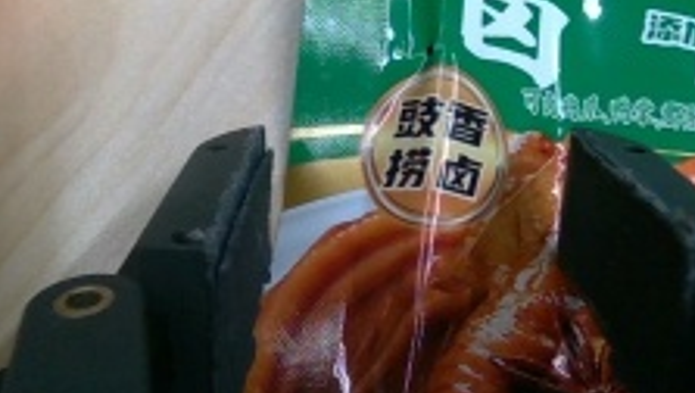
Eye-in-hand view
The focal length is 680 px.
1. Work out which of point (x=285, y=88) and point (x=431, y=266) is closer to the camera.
point (x=431, y=266)
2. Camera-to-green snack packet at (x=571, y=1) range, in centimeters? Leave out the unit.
10.5
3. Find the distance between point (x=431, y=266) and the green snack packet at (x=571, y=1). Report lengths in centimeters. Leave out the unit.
4.9
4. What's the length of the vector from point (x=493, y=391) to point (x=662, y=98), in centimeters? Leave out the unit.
5.3
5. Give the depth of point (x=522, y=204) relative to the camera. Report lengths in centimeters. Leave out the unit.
9.5
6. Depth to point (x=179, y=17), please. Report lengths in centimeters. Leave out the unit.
12.0
